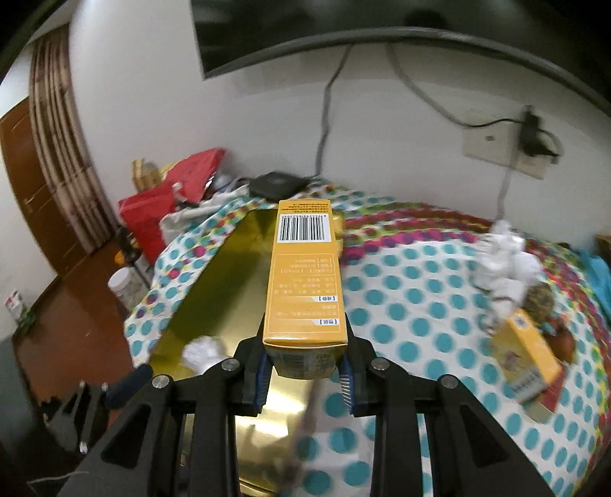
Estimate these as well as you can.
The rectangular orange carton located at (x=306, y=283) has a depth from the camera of 4in.
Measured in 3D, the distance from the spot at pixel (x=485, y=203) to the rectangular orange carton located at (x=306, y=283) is 17in.
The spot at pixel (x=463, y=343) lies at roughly 8in from the camera.
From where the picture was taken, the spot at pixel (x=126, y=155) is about 37in away.
